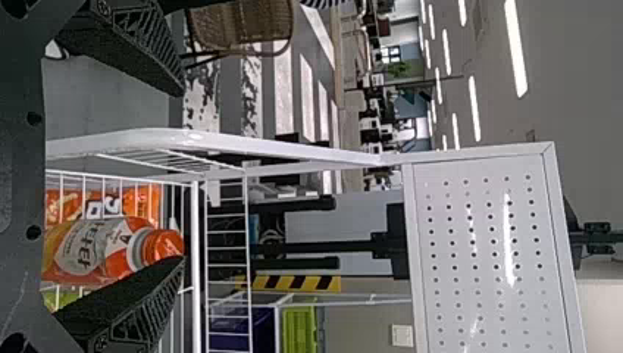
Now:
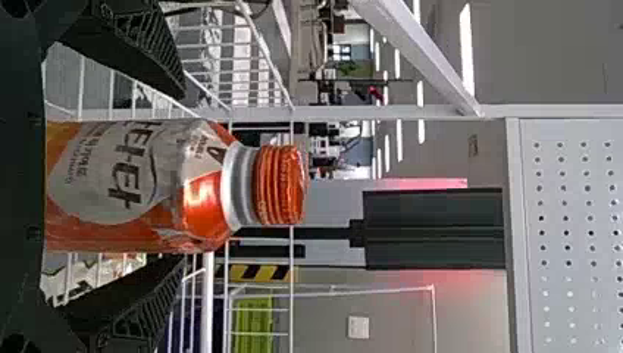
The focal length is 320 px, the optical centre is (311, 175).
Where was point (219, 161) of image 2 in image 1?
[125, 242]
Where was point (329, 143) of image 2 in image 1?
[383, 148]
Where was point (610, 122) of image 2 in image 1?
[487, 162]
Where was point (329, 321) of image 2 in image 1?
[373, 329]
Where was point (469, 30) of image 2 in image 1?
[516, 19]
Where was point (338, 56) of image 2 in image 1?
[387, 59]
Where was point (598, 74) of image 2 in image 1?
out of view
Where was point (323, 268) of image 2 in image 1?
[365, 277]
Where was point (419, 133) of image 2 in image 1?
[475, 132]
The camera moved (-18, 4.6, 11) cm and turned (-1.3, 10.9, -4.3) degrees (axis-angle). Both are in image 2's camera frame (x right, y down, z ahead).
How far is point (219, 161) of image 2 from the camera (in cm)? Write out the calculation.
In image 1: (125, 242)
Lens distortion: small
Without the rotation = (125, 242) rotated by (1.3, -10.9, 4.3) degrees = (28, 225)
Shift in x = 28 - 219 = -191 px
Pixels from centre = 28 - 311 = -283 px
Depth = (focal length * move right - pixels from centre * move ahead) / shift = (320 * (-18) - (-283) * 11) / (-191) = (-5760 - (-3113)) / (-191) = -2647 / (-191) = 13.9 cm
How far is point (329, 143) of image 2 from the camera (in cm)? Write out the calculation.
In image 1: (383, 148)
Lens distortion: small
Without the rotation = (383, 148) rotated by (1.3, -10.9, 4.3) degrees = (323, 145)
Shift in x = 323 - 329 = -6 px, too small to triangulate
Depth by eye: about 849.6 cm
